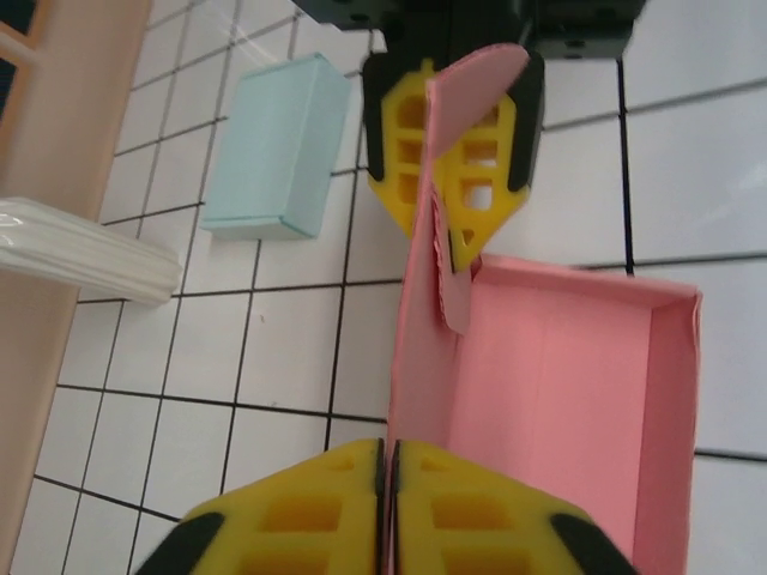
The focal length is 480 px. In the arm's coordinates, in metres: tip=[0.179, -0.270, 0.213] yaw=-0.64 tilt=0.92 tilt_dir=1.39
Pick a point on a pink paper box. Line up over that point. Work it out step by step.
Pink paper box: pixel (553, 374)
Where the gripper would land: (564, 457)
Offset right in the picture ≈ 0.001 m
Offset up in the picture ≈ 0.043 m
Picture right, in the arm's axes = (cos(yaw), sin(yaw)) = (cos(-0.64), sin(-0.64)) = (0.802, -0.597)
Picture up, in the arm's axes = (-sin(yaw), cos(yaw)) = (0.597, 0.802)
Move = offset right * picture right + offset up * picture up = 0.001 * (0.802, -0.597) + 0.043 * (0.597, 0.802) = (0.026, 0.034) m
New position = tip + move = (0.179, -0.270) + (0.026, 0.034) = (0.205, -0.236) m
Distance to move = sqrt(0.026^2 + 0.034^2) = 0.043 m
Lined up before the move (within 0.02 m)? 0.043 >= 0.02, so no
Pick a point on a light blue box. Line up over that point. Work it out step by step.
Light blue box: pixel (270, 180)
Where the gripper would land: (564, 457)
Offset right in the picture ≈ -0.198 m
Offset up in the picture ≈ 0.212 m
Picture right, in the arm's axes = (cos(yaw), sin(yaw)) = (cos(-0.64), sin(-0.64)) = (0.802, -0.597)
Picture up, in the arm's axes = (-sin(yaw), cos(yaw)) = (0.597, 0.802)
Move = offset right * picture right + offset up * picture up = -0.198 * (0.802, -0.597) + 0.212 * (0.597, 0.802) = (-0.032, 0.288) m
New position = tip + move = (0.179, -0.270) + (-0.032, 0.288) = (0.147, 0.018) m
Distance to move = sqrt((-0.032)^2 + 0.288^2) = 0.290 m
Lined up before the move (within 0.02 m)? 0.290 >= 0.02, so no
